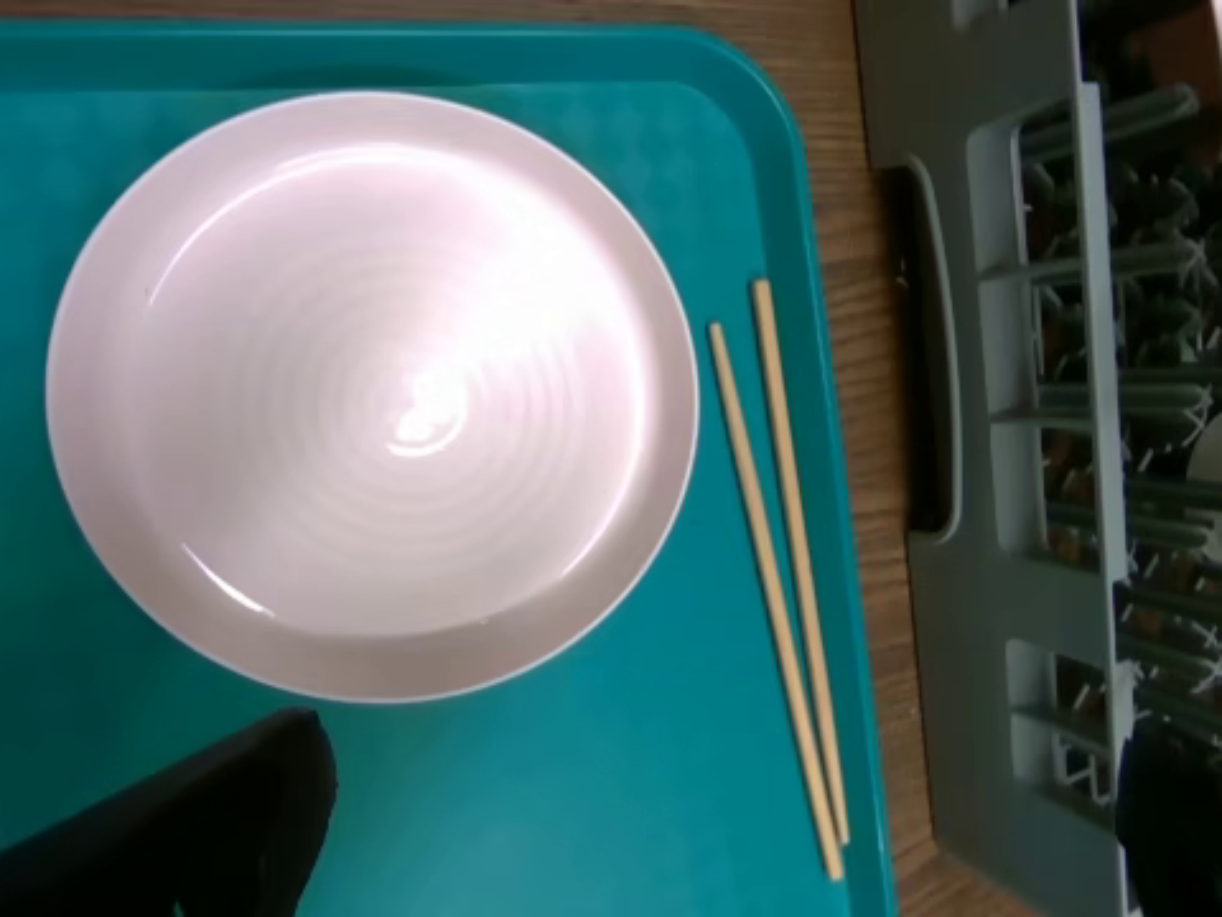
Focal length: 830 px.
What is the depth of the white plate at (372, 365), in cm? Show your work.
Real span ≈ 17.9 cm
Edge pixels: (371, 95), (371, 699)
Span in pixels = 699 - 95 = 604 px
Distance from the camera = focal length · real span / span in pixels = 830 · 17.9 / 604 = 24.6 cm
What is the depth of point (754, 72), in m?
0.29
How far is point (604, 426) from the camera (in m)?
0.29
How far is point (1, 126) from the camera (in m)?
0.22
